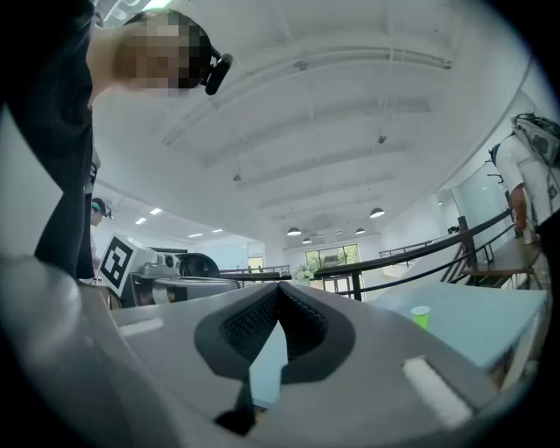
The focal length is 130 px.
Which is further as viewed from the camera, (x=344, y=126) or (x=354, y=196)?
(x=354, y=196)

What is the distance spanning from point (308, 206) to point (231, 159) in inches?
151.99

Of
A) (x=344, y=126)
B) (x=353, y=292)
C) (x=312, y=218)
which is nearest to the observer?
(x=353, y=292)

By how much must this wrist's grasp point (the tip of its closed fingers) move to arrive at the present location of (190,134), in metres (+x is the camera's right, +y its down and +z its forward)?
(-1.811, -1.761, 1.980)

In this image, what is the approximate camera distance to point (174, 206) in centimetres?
257.8

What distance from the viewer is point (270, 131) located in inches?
100.96

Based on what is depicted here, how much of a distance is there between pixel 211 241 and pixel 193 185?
399.9 centimetres

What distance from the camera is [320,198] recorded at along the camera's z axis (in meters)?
5.310

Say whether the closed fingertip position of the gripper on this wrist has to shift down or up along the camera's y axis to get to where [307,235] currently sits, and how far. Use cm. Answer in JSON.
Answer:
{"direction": "down", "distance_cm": 87.3}

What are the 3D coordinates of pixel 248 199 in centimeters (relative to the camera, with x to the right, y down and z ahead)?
(-126.8, -78.4, 500.3)

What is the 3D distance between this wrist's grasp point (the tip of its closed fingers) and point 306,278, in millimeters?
777

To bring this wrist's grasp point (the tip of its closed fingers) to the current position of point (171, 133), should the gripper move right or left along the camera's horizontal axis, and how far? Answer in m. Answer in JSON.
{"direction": "left", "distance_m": 2.104}

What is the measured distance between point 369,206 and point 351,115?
16.498 feet

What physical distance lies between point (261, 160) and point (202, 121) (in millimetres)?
1782

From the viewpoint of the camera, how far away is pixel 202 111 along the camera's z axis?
165.4 cm

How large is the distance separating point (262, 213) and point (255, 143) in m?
3.538

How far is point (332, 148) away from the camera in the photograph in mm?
3181

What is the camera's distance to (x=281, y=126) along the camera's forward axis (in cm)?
246.3

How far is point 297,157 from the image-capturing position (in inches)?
134.92

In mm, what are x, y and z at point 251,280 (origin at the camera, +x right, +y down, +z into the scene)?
(-307, 641, 1300)

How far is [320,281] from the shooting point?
7500mm

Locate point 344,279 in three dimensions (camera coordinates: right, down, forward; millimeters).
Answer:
(3778, 3597, 7076)

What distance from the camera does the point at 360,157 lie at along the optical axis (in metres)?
3.267

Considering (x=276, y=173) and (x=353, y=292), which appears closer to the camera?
(x=353, y=292)

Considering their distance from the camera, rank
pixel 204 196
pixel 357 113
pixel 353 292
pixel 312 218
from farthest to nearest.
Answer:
pixel 312 218 → pixel 204 196 → pixel 357 113 → pixel 353 292

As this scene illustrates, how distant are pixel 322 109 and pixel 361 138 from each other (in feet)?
4.712

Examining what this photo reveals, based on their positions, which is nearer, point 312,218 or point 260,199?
point 260,199
